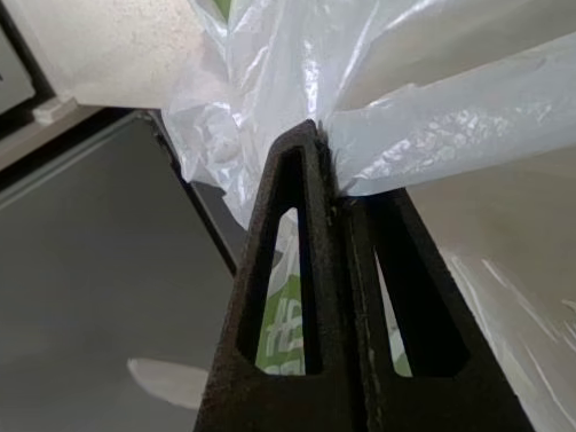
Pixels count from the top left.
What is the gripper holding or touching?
Its closed fingertips seem to be pinching or touching a whitish plastic bag.
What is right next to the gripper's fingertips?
a whitish plastic bag
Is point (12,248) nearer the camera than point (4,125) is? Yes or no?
Yes.
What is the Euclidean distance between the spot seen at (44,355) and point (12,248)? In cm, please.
13.6 cm.
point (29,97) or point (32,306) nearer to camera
Point (32,306).
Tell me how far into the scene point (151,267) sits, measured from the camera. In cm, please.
94.1 cm.
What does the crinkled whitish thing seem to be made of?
It seems to be made of thin, translucent plastic.
